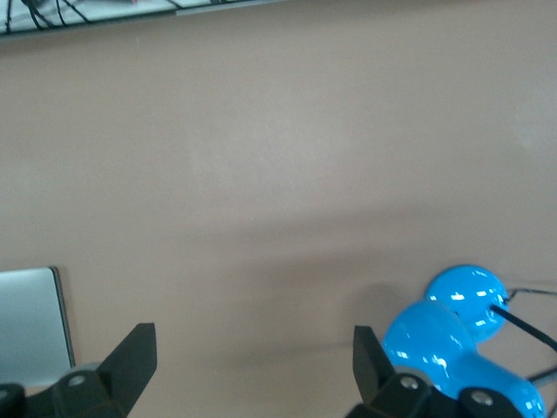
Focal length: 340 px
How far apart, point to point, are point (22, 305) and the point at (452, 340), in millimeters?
682
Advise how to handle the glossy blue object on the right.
Grip gently, avoiding the black cables.
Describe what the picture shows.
Two black gripper fingers reach over a plain beige surface, with a shiny blue rounded object and black cables on the right, a flat silver-grey object on the left, and more dark cables at the top left.
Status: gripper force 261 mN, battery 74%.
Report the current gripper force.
261 mN
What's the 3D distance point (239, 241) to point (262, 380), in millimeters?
252
